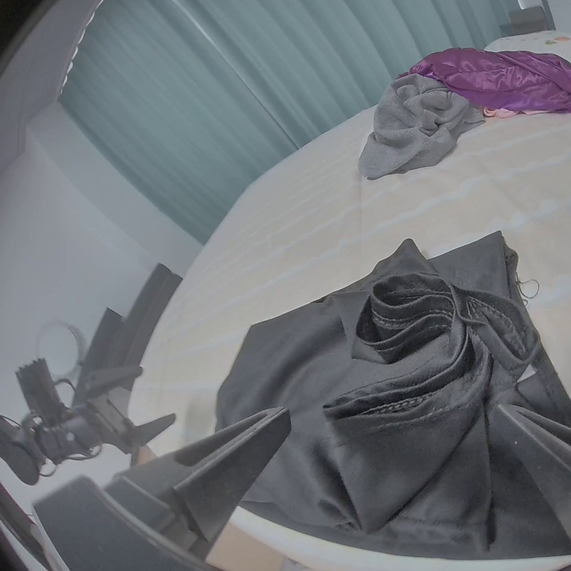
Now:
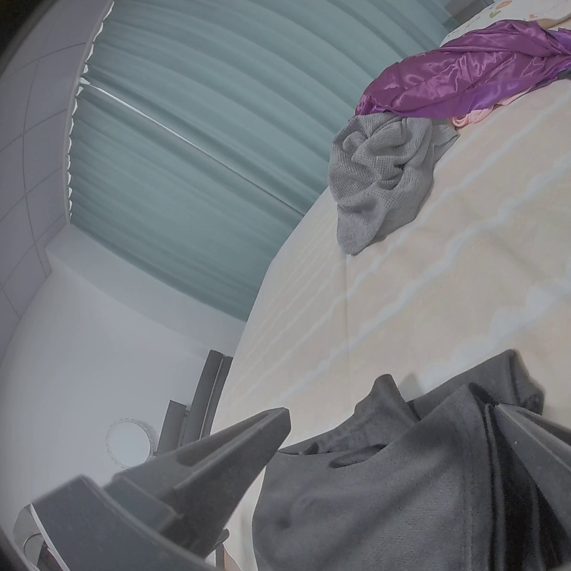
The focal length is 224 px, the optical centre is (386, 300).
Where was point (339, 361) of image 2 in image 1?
[351, 247]
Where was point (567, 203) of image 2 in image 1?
[549, 180]
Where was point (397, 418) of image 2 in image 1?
[418, 266]
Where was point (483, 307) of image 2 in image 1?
[484, 217]
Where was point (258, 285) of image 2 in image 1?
[226, 207]
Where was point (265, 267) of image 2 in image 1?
[239, 189]
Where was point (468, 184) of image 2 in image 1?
[485, 153]
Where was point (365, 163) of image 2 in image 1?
[413, 110]
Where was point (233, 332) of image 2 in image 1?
[187, 249]
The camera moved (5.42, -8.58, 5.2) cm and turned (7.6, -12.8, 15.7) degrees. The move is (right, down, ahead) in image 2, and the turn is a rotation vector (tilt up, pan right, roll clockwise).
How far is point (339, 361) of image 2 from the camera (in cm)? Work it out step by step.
Match in image 1: (351, 247)
Lens distortion: small
Without the rotation = (351, 247) rotated by (-7.6, 12.8, -15.7) degrees = (392, 282)
Parallax in y = 282 - 361 = -79 px
Pixels from centre = 282 - 300 = -18 px
Depth = (focal length * move down - pixels from centre * move ahead) / parallax = (224 * (-8.58) - (-18) * 5.2) / (-79) = (-1921.92 - (-93.6)) / (-79) = -1828.32 / (-79) = 23.1 cm
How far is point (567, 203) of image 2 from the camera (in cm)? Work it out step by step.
Match in image 1: (549, 180)
Lens distortion: too large to triangulate
Depth ~ 11.1 cm
